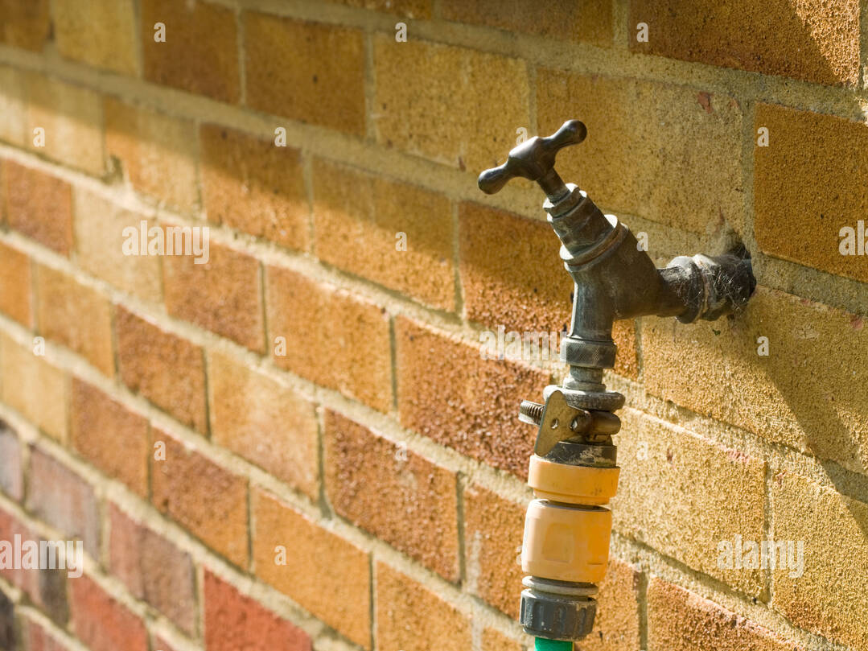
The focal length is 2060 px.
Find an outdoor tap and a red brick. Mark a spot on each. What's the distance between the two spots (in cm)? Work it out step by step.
Outdoor tap: pixel (615, 261), depth ≈ 88.6 cm
Red brick: pixel (392, 492), depth ≈ 120.8 cm
Difference across the image ≈ 16.4 cm
Depth difference = 120.8 − 88.6 = 32.2 cm
Straight-line distance = √(difference across the image² + depth difference²) = √(16.4² + 32.2²) = 36.1 cm
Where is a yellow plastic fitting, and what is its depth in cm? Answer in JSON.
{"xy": [565, 542], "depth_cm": 89.3}
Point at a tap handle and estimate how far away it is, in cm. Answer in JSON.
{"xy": [536, 161], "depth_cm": 86.0}
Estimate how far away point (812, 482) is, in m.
0.926
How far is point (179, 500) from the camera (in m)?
1.452
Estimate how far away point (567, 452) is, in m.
0.897
